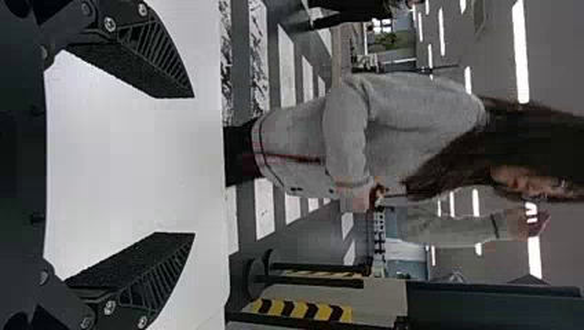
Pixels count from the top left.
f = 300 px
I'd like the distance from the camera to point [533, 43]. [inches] 128.8
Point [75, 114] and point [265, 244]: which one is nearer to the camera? point [75, 114]
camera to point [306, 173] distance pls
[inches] 36.1
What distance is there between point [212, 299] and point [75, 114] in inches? 17.6
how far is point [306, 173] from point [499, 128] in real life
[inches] 20.3
